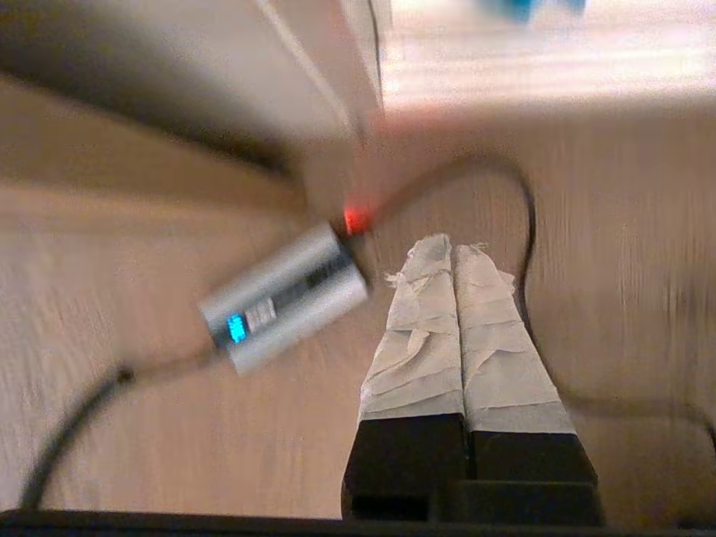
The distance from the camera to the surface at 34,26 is 0.323 m.
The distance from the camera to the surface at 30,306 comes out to 0.808 m.
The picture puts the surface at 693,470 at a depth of 0.655 m.
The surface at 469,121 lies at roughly 0.670 m from the camera.
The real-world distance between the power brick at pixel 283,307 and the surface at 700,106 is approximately 0.637 m.
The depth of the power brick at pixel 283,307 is 0.683 m.
